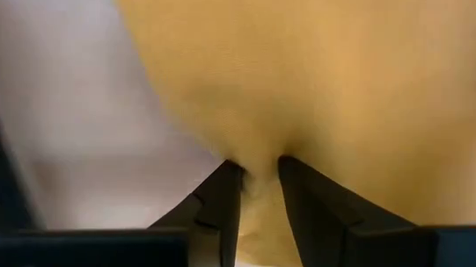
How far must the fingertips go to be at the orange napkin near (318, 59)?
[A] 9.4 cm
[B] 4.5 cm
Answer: B
